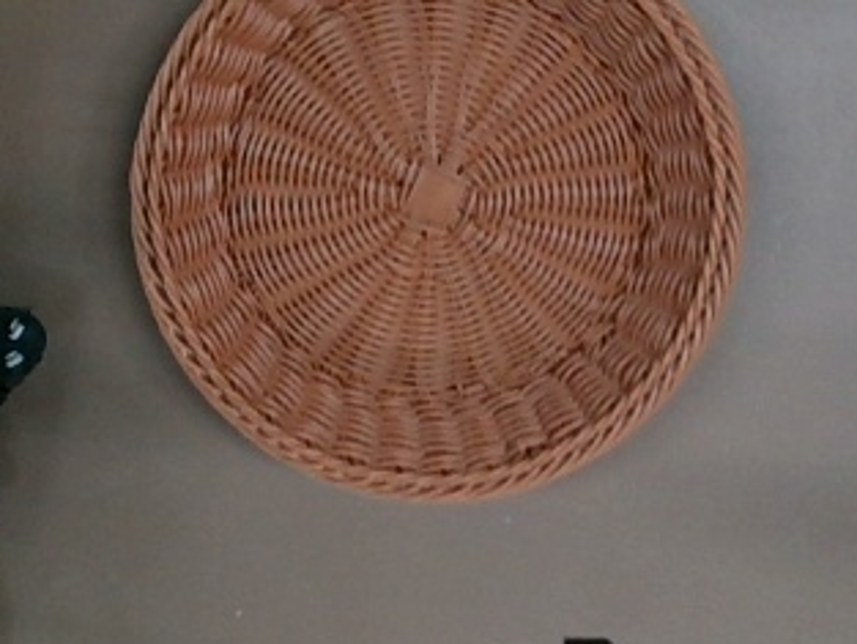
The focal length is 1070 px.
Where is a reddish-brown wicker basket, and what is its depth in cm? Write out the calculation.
Location: (436, 179)
Edges: (132, 195), (743, 195)
Apparent size = 743 - 132 = 611 px
Actual size ≈ 29.2 cm
Depth = focal length * actual size / apparent size = 1070 * 29.2 / 611 = 51.1 cm
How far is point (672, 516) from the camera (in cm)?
58.3
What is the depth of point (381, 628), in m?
0.59
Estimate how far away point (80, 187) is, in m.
0.56
